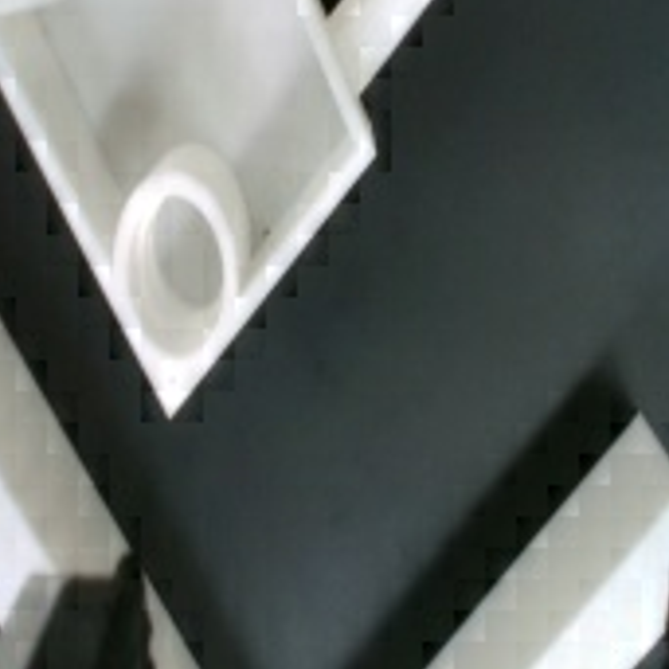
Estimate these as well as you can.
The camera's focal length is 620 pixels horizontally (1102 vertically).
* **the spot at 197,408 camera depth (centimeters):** 20.5
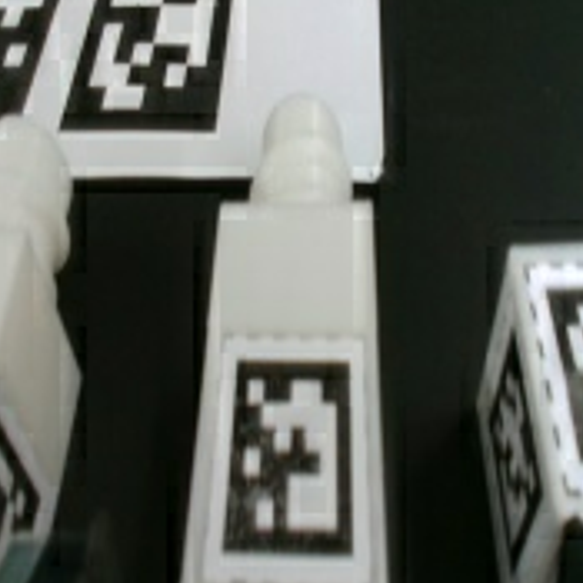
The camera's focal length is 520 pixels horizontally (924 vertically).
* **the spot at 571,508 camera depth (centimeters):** 8.1
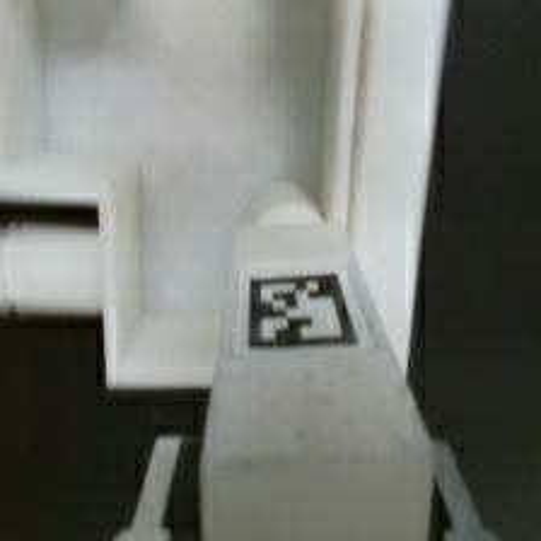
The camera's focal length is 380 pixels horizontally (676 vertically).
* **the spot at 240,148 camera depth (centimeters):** 13.5
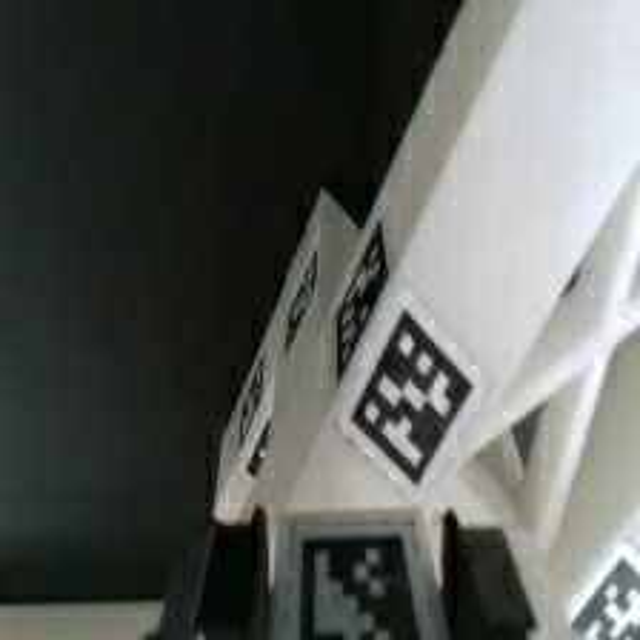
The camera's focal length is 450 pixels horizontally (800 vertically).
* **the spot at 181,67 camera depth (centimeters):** 18.2
